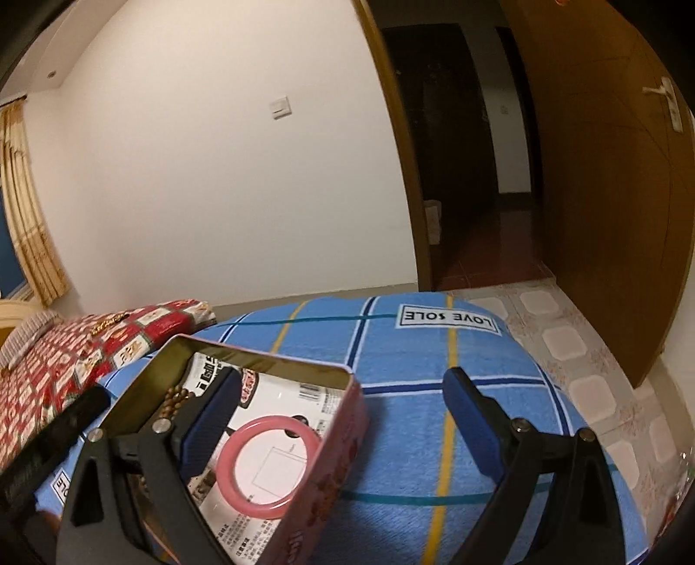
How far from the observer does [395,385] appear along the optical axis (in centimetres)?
17.3

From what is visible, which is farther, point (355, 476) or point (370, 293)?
point (370, 293)

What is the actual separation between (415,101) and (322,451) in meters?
2.66

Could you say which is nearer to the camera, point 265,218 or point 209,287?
point 265,218

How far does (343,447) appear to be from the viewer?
123 millimetres

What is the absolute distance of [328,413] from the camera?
0.552ft

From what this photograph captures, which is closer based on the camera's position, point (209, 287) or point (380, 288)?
point (380, 288)

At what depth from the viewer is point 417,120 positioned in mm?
1975

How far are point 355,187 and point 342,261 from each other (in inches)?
14.27

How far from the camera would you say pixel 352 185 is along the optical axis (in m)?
1.05

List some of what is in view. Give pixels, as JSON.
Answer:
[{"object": "pink bangle", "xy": [269, 467]}]

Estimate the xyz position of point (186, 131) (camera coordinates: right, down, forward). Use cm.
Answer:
(-76.6, -82.7, 98.3)

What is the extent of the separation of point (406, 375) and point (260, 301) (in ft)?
4.59

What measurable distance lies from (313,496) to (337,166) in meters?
1.12

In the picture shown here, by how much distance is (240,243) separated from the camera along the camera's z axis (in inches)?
50.79

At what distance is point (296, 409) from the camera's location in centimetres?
17.8

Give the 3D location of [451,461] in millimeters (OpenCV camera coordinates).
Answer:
(61, 90, 116)

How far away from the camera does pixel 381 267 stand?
4.090 ft
